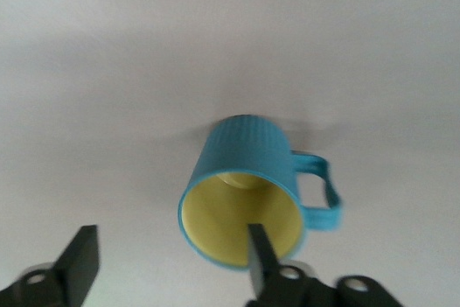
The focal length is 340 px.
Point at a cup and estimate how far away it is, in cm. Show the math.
Location: (251, 143)
Edges: (198, 161), (304, 236)
Apparent size = √((304 − 198)² + (236 − 161)²) = 130 px
Real size ≈ 8.2 cm
Depth = focal length × real size / apparent size = 340 × 8.2 / 130 = 21.4 cm
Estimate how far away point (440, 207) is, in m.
0.286
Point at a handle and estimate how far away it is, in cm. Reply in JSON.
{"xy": [321, 219], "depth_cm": 26.2}
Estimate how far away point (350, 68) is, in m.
0.256
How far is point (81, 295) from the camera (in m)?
0.131
